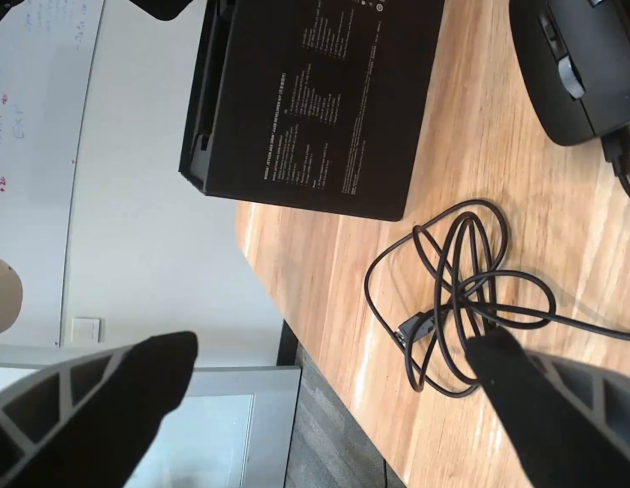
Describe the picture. Two dark gripper fingers reach over a light wooden table holding a black box with printed text, a tangled cable and part of a computer mouse, with a whiteboard on the wall beyond.
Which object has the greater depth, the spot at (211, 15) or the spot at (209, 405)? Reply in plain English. The spot at (209, 405) is further away.
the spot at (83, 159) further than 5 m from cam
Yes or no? No.
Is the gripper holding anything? No, its fingers are open.
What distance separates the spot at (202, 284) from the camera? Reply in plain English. 2.16 m from the camera.
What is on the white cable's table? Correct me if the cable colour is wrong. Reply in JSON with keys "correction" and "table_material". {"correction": "The cable is black, not white.", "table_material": "wood"}
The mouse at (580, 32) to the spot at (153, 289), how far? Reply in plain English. approx 2.14 m
